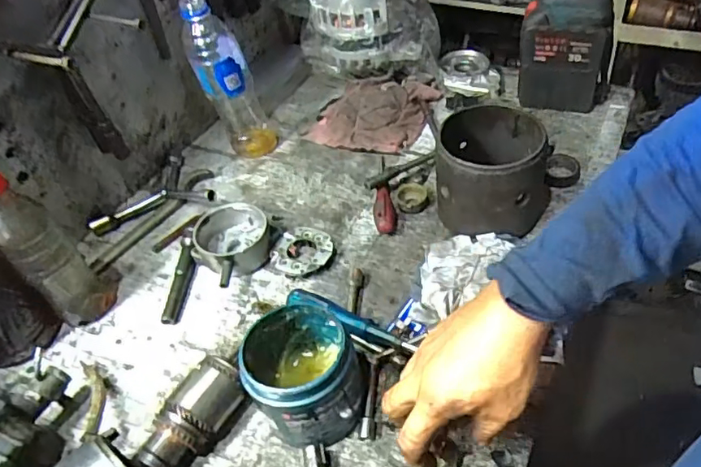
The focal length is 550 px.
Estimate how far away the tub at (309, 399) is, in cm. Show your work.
Opposite edges: (301, 303), (301, 449)
Real span ≈ 12.8 cm
Apparent span = 449 − 303 = 146 px
Depth = focal length × real span ÷ apparent span = 550 × 12.8 ÷ 146 = 48.2 cm
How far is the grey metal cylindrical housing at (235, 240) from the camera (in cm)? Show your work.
Opposite edges: (225, 203), (225, 287)
Real span ≈ 9.7 cm
Apparent span = 287 − 203 = 84 px
Depth = focal length × real span ÷ apparent span = 550 × 9.7 ÷ 84 = 63.5 cm
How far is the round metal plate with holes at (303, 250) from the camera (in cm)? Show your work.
Opposite edges: (270, 252), (336, 252)
Real span ≈ 7.7 cm
Apparent span = 336 − 270 = 66 px
Depth = focal length × real span ÷ apparent span = 550 × 7.7 ÷ 66 = 64.2 cm
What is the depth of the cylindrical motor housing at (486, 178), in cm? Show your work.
Opposite edges: (492, 101), (492, 233)
Real span ≈ 15.2 cm
Apparent span = 233 − 101 = 132 px
Depth = focal length × real span ÷ apparent span = 550 × 15.2 ÷ 132 = 63.3 cm
